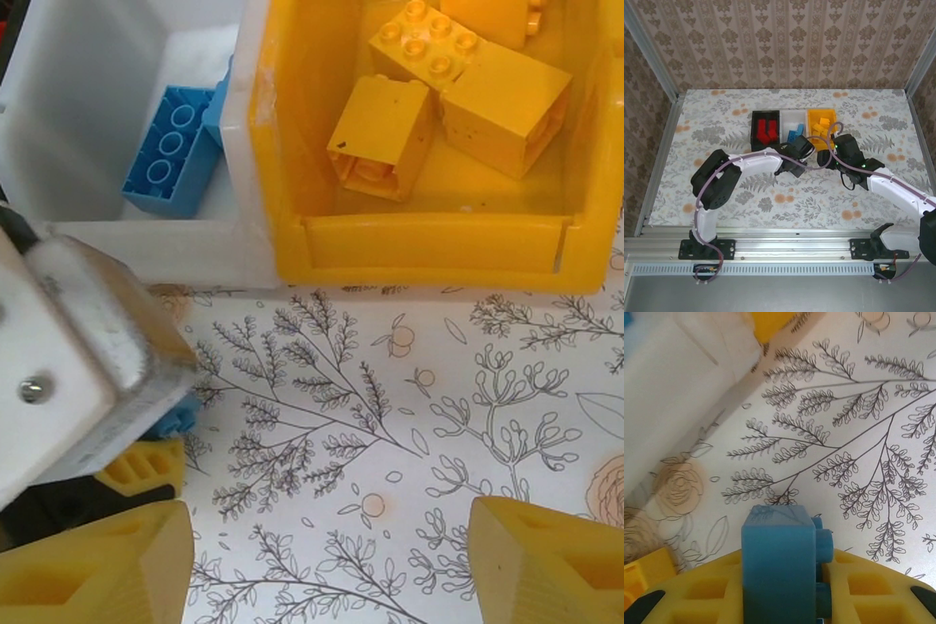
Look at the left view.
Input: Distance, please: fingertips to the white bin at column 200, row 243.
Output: 0.151 m
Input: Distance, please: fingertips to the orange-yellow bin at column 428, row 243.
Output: 0.121 m
